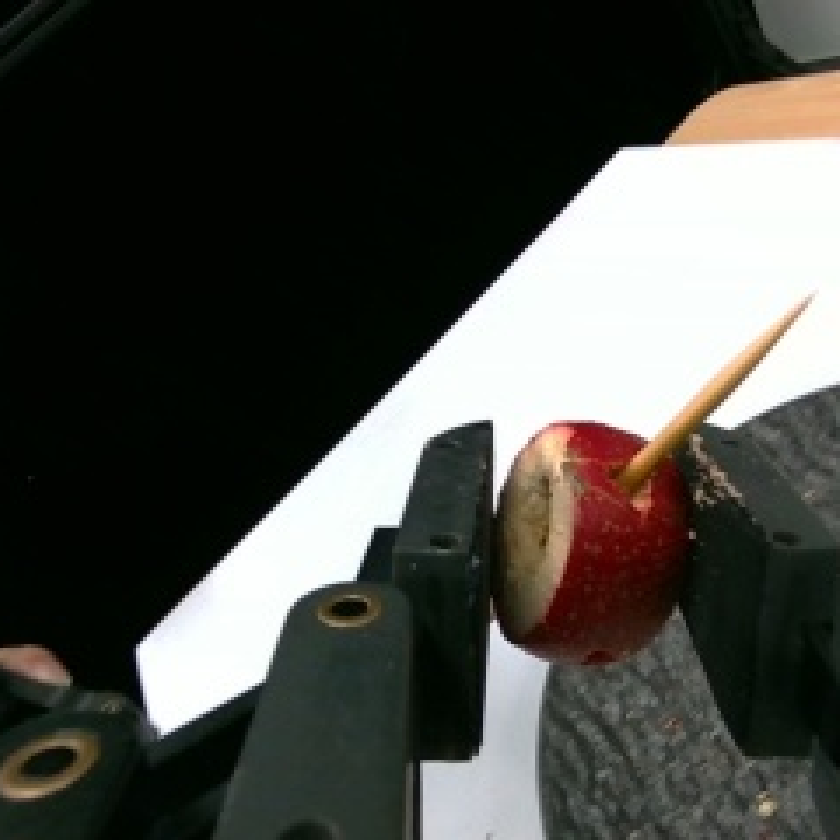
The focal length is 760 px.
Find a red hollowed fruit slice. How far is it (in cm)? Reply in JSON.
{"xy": [593, 537], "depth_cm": 8.3}
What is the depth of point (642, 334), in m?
0.40
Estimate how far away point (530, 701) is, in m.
0.29
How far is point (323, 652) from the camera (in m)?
0.06
